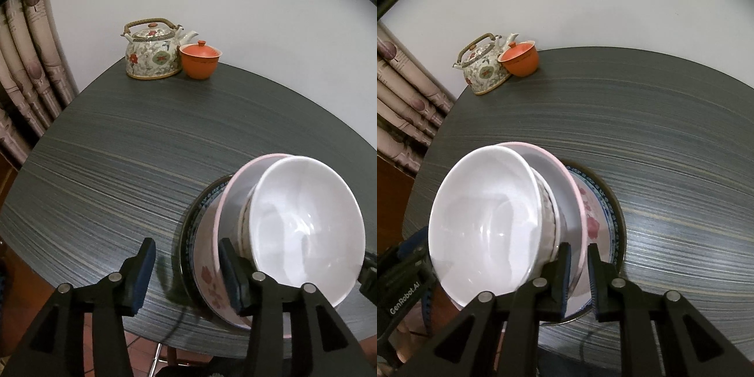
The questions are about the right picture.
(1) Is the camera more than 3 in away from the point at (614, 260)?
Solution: yes
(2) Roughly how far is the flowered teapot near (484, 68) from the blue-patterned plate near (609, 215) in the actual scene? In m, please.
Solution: 0.401 m
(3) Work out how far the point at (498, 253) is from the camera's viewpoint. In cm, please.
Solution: 14.3 cm
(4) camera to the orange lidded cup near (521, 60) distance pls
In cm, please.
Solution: 28.7 cm
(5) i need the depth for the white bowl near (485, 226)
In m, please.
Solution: 0.151 m
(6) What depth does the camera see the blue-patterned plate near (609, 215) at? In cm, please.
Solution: 16.6 cm
